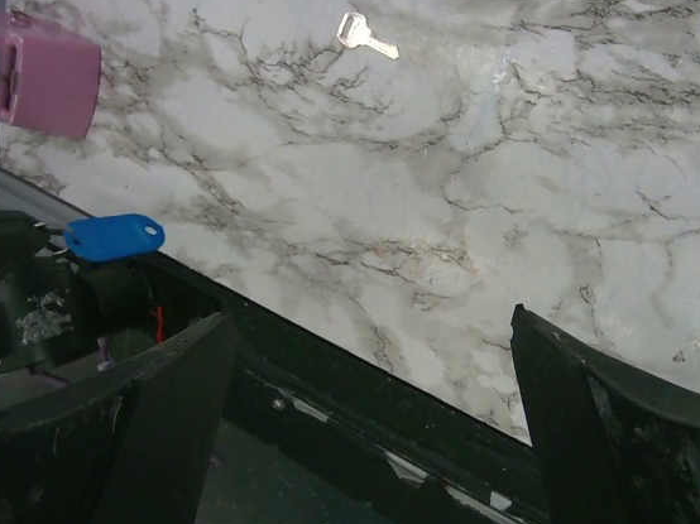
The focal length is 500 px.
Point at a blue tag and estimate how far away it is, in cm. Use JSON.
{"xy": [101, 238], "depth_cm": 21.8}
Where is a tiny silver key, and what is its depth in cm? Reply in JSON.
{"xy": [354, 34], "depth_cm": 36.4}
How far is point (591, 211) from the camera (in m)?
0.323
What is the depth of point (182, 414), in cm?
11.1
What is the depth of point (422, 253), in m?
0.374
